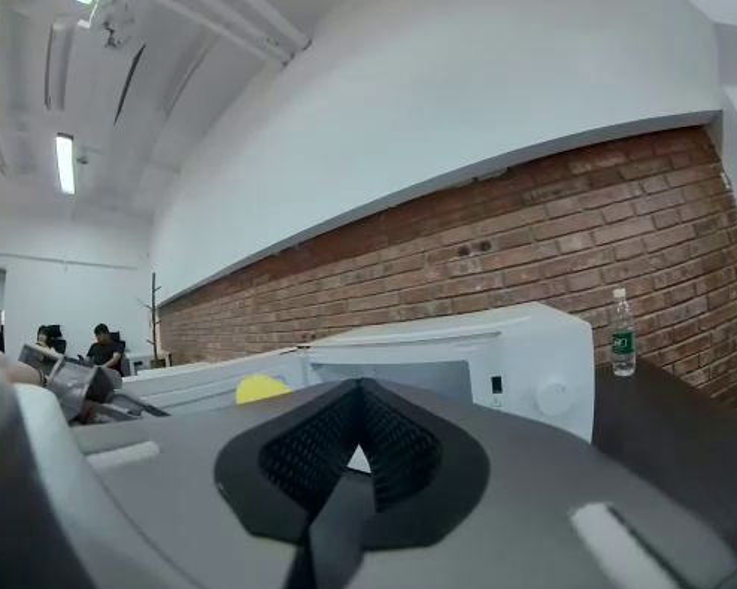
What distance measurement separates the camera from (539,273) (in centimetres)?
59.0

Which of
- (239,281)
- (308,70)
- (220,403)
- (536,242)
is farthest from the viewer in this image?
(239,281)

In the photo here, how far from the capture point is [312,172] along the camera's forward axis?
87.5 cm

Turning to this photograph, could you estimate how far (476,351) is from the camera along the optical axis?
0.258m

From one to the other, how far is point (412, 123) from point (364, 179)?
0.265m

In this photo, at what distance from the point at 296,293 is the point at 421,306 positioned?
2.115 feet

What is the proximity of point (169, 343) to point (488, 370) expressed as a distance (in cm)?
376.9

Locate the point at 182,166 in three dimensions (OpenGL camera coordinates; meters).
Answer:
(-2.368, 1.567, -2.078)

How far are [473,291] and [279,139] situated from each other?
1213 millimetres

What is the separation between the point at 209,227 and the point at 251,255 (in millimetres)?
695

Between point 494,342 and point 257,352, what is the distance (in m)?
1.385

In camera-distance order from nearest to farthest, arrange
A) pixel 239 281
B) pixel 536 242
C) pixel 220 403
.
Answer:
pixel 220 403
pixel 536 242
pixel 239 281

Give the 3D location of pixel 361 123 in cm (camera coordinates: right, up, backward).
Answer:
(-2.5, 67.6, -74.3)

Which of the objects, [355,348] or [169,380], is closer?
[169,380]

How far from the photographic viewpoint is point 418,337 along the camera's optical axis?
300 mm

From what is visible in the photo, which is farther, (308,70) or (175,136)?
(175,136)

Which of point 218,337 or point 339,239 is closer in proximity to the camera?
point 339,239

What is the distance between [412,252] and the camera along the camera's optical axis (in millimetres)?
798

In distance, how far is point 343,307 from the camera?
37.77 inches

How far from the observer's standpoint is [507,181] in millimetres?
613

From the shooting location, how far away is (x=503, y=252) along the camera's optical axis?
64.1 cm

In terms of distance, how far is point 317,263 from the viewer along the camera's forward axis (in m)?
1.037

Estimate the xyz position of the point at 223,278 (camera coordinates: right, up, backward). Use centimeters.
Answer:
(-111.3, 10.7, -154.4)
